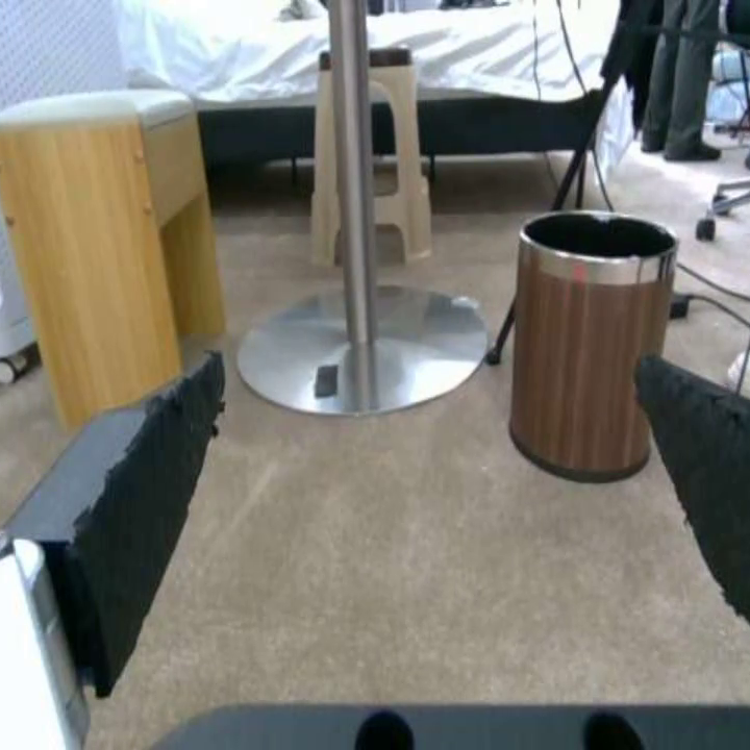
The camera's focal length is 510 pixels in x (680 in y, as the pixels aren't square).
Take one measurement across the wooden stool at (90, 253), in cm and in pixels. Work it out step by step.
True size ≈ 40.6 cm
Edge pixels: (21, 272), (211, 221)
Size in the image = √((211 − 21)² + (272 − 221)²) = 197 px
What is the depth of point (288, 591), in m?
0.608
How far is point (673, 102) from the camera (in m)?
2.762
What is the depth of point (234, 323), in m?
1.271
